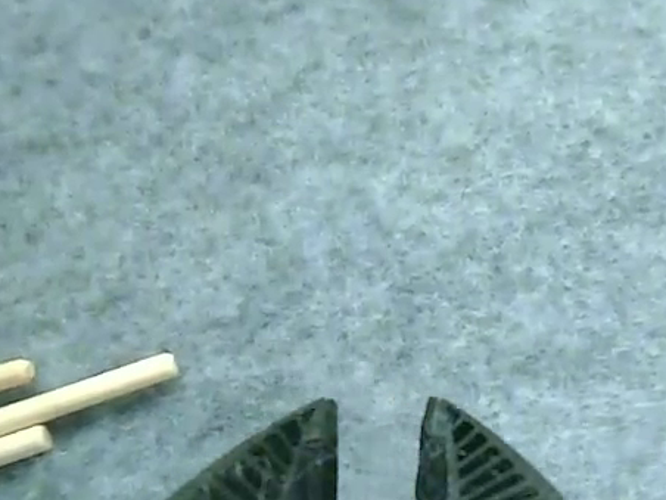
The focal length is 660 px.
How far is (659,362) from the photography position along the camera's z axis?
0.144 metres

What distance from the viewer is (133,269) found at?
0.507 ft

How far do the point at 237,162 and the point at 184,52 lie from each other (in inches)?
1.29

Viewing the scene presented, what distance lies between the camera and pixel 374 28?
17.2 cm

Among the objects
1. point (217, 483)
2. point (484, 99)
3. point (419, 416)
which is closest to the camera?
point (217, 483)

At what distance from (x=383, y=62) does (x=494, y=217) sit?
4.8 cm

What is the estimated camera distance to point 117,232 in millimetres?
158

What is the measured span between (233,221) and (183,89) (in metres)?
0.037

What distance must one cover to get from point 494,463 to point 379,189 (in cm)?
7.4

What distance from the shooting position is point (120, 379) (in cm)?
14.4

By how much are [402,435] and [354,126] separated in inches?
2.92

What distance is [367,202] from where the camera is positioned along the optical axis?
15.7cm

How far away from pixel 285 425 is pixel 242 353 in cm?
3.6

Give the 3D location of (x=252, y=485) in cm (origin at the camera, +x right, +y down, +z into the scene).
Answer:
(-1.2, 3.5, 9.9)

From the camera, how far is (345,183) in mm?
159

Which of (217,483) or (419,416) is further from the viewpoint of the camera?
(419,416)

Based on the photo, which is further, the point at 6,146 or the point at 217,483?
the point at 6,146

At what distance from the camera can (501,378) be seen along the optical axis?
14.4cm

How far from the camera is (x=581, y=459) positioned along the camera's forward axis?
138mm

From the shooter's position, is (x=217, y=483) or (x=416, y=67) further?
(x=416, y=67)

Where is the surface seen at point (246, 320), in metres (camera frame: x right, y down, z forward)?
(-0.019, 0.016, 0.150)

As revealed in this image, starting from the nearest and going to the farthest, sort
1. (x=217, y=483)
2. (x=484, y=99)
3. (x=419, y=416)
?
(x=217, y=483)
(x=419, y=416)
(x=484, y=99)

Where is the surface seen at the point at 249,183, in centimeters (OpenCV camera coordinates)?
(-2.0, -1.6, 16.0)
